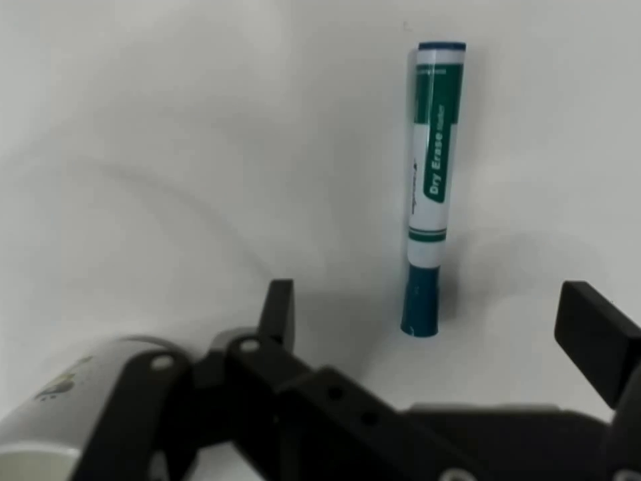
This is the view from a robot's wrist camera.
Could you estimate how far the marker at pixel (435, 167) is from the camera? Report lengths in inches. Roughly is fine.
8 inches
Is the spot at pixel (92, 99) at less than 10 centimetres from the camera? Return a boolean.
False
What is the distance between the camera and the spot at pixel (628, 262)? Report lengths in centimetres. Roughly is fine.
23 centimetres
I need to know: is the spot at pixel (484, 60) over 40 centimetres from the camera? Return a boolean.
False
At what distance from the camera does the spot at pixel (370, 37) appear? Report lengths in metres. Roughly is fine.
0.20 metres
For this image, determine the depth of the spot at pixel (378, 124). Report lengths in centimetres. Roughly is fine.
21 centimetres
